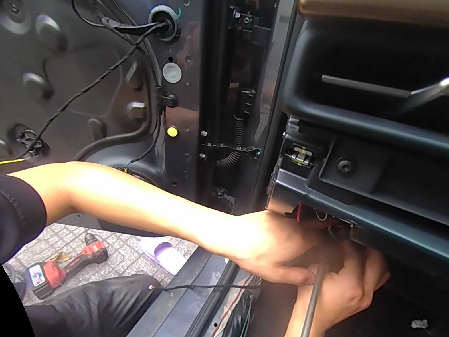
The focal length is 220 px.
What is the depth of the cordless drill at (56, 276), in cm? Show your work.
Opposite edges: (30, 286), (103, 244)
Real size: about 34.4 cm
Size in pixels = sqrt((103 - 30)^2 + (286 - 244)^2) = 84 px
Depth = focal length * real size / size in pixels = 220 * 34.4 / 84 = 90.1 cm
